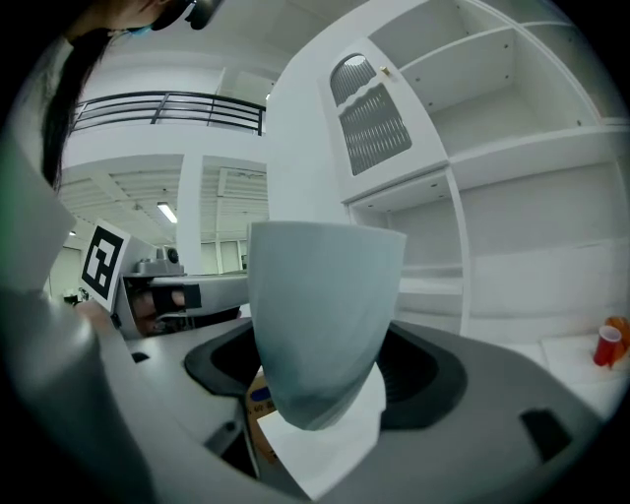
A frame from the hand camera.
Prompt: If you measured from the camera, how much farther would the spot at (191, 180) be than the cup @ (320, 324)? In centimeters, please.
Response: 111.8 cm.

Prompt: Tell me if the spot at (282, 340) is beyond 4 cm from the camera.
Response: Yep.

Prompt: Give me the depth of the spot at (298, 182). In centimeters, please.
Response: 111.8 cm.

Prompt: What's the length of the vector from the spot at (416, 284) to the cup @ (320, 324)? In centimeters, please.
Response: 36.3 cm.

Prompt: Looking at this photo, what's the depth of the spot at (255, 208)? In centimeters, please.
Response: 336.3 cm.

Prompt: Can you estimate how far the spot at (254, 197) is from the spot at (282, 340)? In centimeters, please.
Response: 330.2 cm.

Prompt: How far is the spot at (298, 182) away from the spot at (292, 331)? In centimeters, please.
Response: 121.5 cm.

